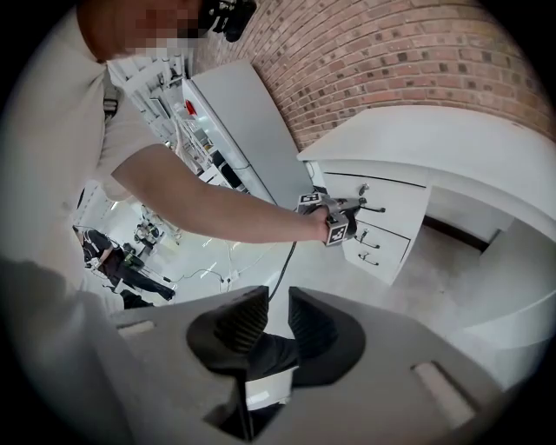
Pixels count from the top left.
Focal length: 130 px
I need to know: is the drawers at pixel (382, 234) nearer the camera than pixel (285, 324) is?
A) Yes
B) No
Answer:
A
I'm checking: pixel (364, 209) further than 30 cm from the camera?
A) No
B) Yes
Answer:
B
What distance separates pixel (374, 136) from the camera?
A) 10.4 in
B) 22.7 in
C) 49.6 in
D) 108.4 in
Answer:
A
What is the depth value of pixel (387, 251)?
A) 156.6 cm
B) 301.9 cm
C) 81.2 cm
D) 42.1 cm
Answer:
D
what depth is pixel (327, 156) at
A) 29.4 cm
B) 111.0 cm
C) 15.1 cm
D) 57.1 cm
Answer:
A
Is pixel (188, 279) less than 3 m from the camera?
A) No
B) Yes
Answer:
B
